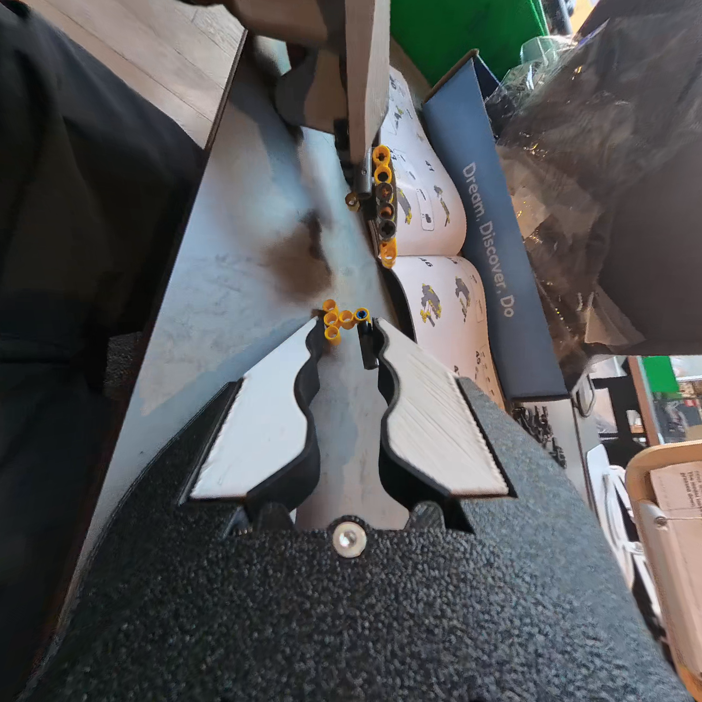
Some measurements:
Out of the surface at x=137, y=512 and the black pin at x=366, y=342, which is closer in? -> surface at x=137, y=512
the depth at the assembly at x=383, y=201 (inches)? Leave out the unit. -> 4.9
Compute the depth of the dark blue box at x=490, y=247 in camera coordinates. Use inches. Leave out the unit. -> 11.1
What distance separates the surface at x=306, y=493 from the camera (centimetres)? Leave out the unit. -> 7.4
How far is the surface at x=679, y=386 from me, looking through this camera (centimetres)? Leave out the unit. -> 142.8
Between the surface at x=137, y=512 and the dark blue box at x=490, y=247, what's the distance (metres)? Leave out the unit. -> 0.314
